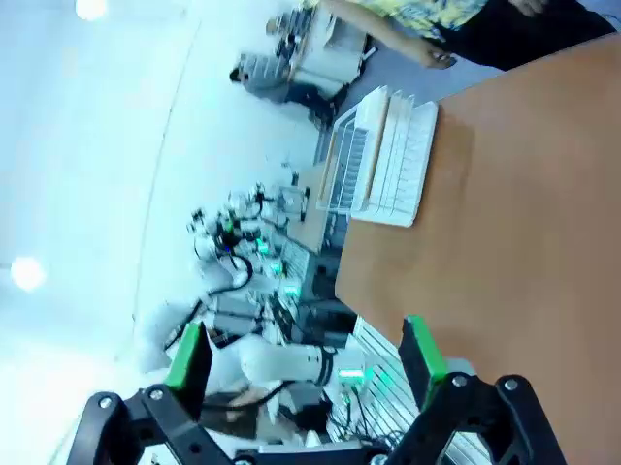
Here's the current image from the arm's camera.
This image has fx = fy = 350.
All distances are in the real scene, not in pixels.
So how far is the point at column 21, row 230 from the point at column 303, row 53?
roughly 510 centimetres
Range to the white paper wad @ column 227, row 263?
I can't spot any white paper wad.
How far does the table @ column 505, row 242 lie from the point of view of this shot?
roughly 50 centimetres
